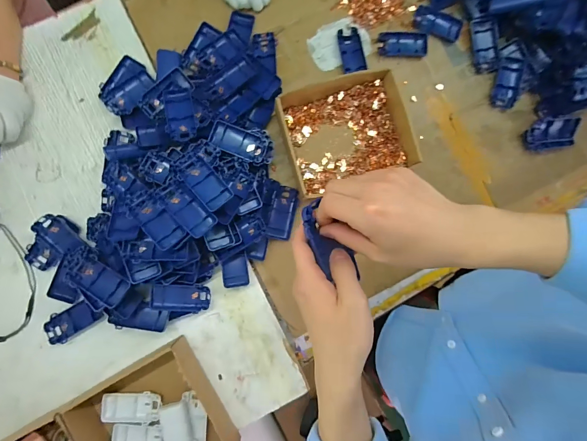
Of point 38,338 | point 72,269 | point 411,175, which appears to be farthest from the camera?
point 38,338

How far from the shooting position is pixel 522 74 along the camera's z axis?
60.7cm

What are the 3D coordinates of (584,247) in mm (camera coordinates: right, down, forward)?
(221, 20, 253)

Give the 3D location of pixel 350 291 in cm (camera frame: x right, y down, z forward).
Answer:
(5.0, 6.2, 29.2)

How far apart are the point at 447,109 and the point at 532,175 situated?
209 mm

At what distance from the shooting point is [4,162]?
1.930 feet

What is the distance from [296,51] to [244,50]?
0.316 ft

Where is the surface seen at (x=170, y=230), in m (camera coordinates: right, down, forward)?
(-0.184, 0.014, 0.500)

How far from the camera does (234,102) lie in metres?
0.586

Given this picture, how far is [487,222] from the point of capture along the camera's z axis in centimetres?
26.2

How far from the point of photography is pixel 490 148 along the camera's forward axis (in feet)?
2.089

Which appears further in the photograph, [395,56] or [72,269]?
[395,56]

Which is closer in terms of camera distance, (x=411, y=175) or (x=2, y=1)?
(x=411, y=175)

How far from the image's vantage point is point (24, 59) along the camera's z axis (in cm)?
59.2

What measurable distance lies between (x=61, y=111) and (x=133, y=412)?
53.6cm

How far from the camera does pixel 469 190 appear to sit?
63.0 centimetres

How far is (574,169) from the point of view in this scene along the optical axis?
2.061 feet

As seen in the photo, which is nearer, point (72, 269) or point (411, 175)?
point (411, 175)

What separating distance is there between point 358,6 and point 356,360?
0.623 m

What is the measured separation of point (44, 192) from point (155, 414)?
42.9 centimetres

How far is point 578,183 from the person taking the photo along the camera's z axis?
0.613m

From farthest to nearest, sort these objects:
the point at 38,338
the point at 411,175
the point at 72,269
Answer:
the point at 38,338, the point at 72,269, the point at 411,175

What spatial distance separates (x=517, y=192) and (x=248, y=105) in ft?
1.733
